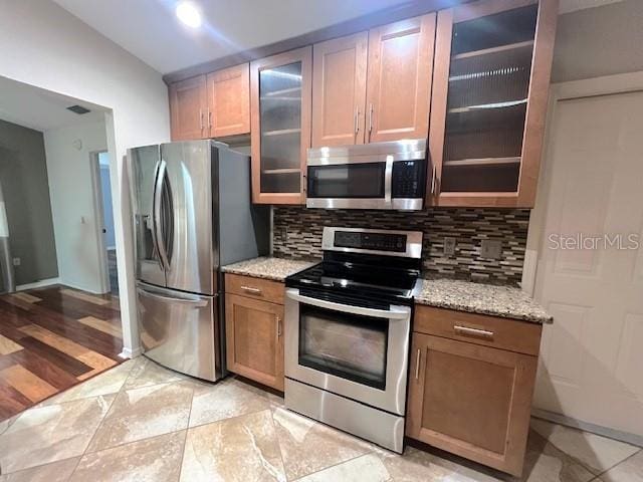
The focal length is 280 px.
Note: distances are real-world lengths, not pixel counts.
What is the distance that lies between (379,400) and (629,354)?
1.47 metres

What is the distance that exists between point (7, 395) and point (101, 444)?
3.30 feet

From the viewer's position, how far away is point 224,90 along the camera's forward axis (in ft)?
7.17

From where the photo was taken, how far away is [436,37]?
1.48 m

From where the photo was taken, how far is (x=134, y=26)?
1.95m

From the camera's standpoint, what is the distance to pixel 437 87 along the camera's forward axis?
4.96ft

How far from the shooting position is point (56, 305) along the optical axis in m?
3.48

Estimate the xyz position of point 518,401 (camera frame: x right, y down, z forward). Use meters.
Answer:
(0.89, 0.73, 1.25)

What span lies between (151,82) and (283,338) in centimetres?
238

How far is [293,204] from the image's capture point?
2031mm

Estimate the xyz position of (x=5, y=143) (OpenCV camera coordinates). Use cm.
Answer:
(-430, -133, 377)

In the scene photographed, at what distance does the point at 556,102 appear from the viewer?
62.6 inches

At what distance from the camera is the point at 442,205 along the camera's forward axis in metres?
1.58

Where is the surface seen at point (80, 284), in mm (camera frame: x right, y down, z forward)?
(-3610, 656, 4152)

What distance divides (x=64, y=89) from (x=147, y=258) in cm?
125

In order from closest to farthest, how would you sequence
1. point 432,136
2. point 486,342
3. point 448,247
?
point 486,342, point 432,136, point 448,247

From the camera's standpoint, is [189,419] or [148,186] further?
[148,186]

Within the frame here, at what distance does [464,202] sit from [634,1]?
1.28 metres

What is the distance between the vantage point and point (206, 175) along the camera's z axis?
1832 mm

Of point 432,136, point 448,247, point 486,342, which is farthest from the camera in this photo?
point 448,247

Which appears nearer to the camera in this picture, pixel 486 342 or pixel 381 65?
pixel 486 342

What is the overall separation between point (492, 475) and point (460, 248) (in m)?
1.22

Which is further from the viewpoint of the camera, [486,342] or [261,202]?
[261,202]
